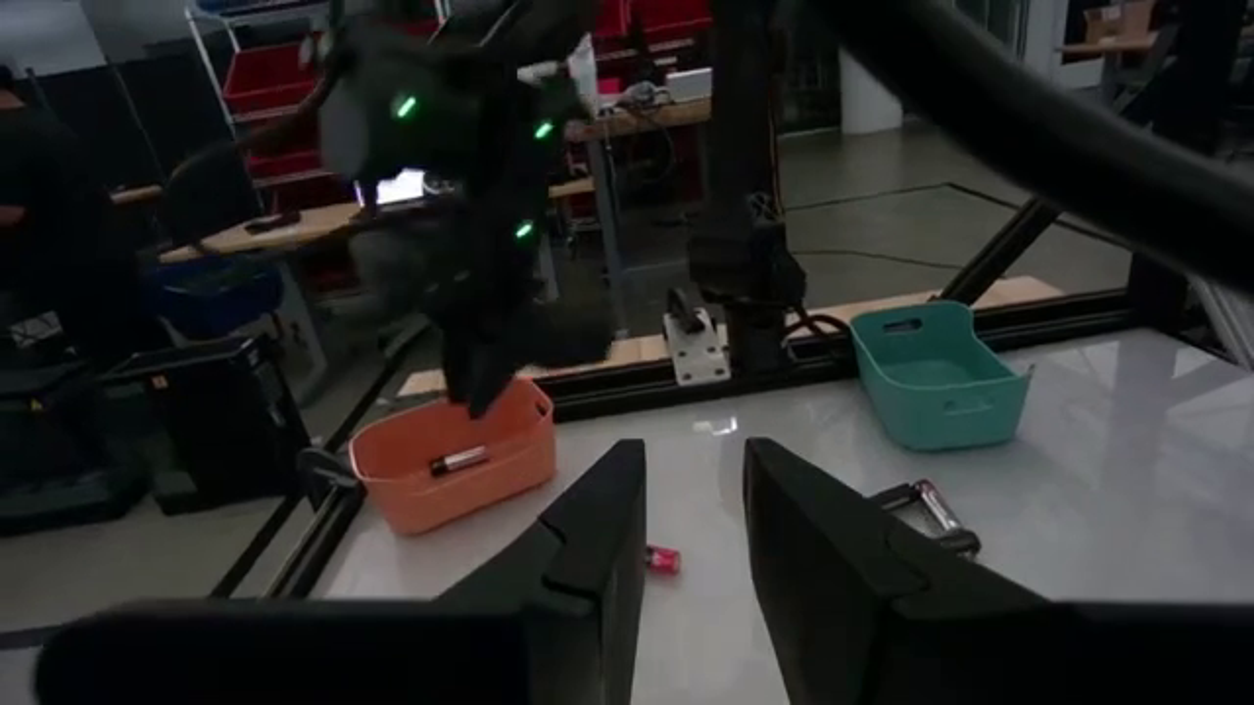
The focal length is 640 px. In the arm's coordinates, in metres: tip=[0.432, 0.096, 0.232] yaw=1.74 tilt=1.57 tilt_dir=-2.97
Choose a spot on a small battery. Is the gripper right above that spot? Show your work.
Small battery: at (663, 564)
Going straight down, the gripper lands: below the picture
Offset right in the picture ≈ -0.026 m
Offset up in the picture ≈ 0.234 m
Picture right, in the arm's axes = (cos(yaw), sin(yaw)) = (cos(1.74), sin(1.74)) = (-0.168, 0.986)
Picture up, in the arm's axes = (-sin(yaw), cos(yaw)) = (-0.986, -0.168)
Move = offset right · picture right + offset up · picture up = -0.026 · (-0.168, 0.986) + 0.234 · (-0.986, -0.168) = (-0.226, -0.065) m
Target = tip + move = (0.432, 0.096) + (-0.226, -0.065) = (0.206, 0.031) m
Distance to move = √((-0.226)² + (-0.065)²) = 0.235 m
Lined up (within 0.02 m)? 0.235 ≥ 0.02, so no
